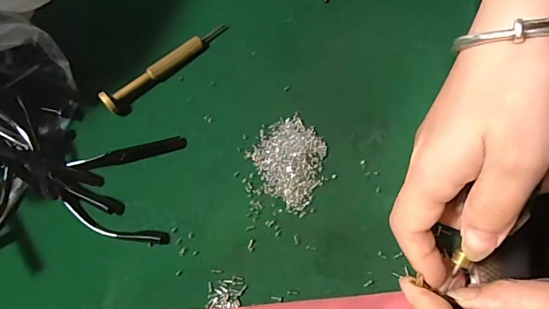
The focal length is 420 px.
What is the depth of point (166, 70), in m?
0.27
